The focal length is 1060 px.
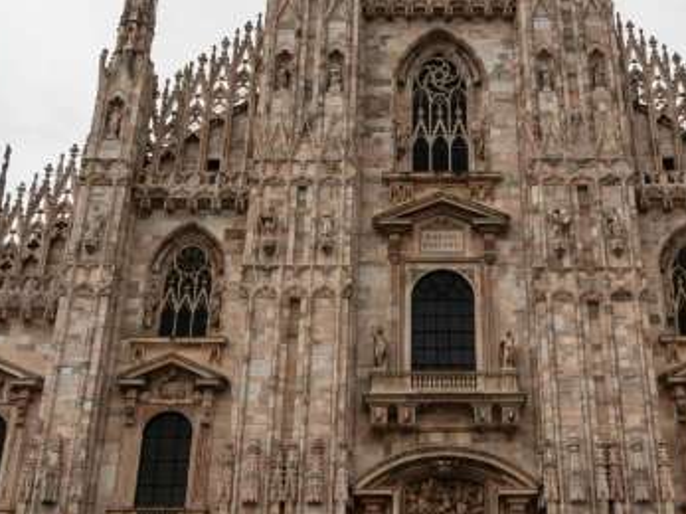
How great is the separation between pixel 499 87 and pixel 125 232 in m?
10.3

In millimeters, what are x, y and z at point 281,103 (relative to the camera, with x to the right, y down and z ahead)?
(-1542, -3894, 26845)

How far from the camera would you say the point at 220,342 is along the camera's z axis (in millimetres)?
24692

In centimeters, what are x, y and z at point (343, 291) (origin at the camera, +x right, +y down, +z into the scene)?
(1, 78, 2419)

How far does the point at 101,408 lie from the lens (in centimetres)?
2385

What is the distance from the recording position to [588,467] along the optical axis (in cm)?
2198

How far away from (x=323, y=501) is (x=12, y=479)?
6.97m

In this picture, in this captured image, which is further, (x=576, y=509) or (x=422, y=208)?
(x=422, y=208)

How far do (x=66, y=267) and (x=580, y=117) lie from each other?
12.9m

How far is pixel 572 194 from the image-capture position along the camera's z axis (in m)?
25.0

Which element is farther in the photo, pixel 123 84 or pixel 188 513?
pixel 123 84

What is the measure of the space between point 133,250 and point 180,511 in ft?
21.7

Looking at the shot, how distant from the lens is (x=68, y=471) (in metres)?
22.6

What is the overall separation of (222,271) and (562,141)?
8.93 metres

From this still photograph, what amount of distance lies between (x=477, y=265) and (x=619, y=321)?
148 inches

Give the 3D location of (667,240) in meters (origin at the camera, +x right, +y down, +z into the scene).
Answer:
(7.92, -0.41, 25.29)

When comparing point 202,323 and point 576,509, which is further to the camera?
point 202,323

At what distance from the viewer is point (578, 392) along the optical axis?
893 inches

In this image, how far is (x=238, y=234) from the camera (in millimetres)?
26166

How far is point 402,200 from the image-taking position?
2634 centimetres

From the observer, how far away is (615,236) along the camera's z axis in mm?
24355
